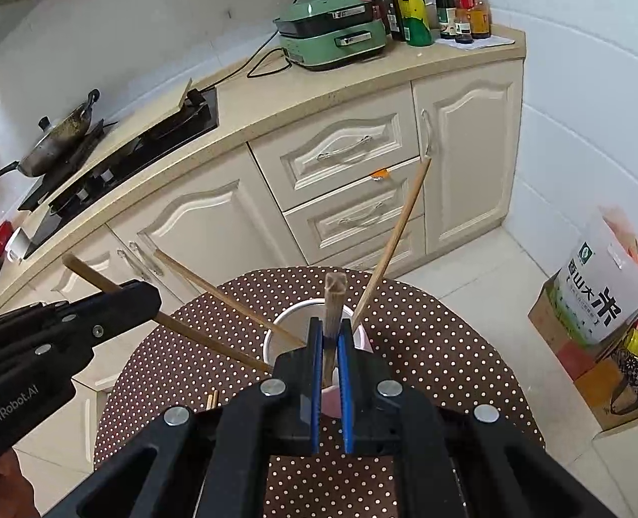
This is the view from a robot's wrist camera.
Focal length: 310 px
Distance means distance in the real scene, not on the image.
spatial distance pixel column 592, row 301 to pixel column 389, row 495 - 73.1cm
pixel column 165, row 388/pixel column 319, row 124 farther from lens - pixel column 319, row 124
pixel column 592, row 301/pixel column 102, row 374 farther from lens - pixel column 102, row 374
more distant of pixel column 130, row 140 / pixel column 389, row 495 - pixel column 130, row 140
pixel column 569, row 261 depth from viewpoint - 64.6cm
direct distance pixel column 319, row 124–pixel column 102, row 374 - 129.8cm
